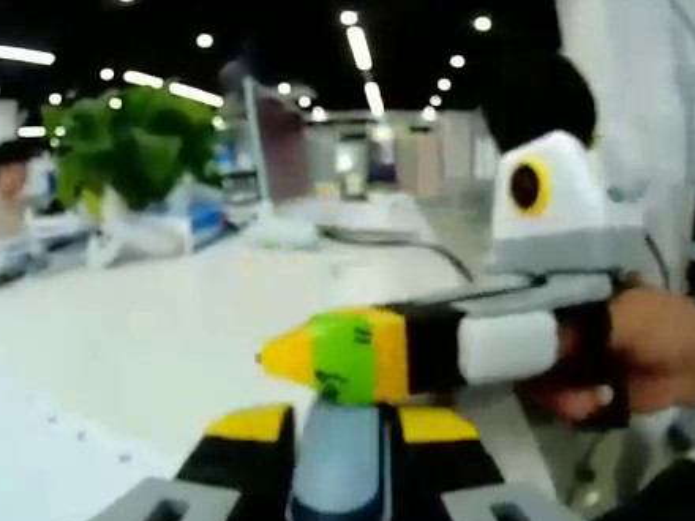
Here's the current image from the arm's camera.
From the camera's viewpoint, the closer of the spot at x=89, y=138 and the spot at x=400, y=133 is the spot at x=89, y=138.
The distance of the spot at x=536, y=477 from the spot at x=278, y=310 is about 20.6 centimetres.
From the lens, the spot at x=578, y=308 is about 10.6 centimetres away.
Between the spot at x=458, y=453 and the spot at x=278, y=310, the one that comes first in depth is the spot at x=458, y=453.
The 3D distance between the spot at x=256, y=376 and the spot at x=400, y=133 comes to 595.6 centimetres.
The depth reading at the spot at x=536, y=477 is 9.0 centimetres.
